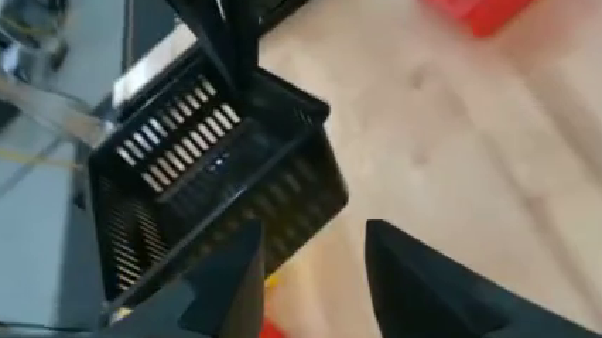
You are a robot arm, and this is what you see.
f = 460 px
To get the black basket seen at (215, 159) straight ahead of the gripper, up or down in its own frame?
down
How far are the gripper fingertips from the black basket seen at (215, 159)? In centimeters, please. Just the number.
18.9
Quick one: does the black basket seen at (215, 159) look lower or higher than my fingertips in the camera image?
higher
